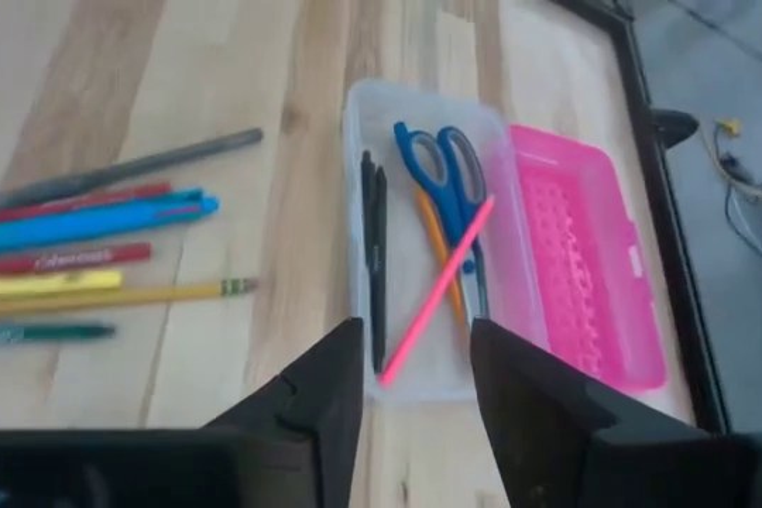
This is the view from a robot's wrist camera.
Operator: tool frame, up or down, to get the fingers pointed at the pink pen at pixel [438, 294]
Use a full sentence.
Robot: In the tool frame, pointing straight at the pink pen at pixel [438, 294] requires the gripper to move down.
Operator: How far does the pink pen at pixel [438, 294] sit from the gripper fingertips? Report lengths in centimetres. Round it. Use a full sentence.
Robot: Measured at the fingertips, my distance to the pink pen at pixel [438, 294] is 20 cm.
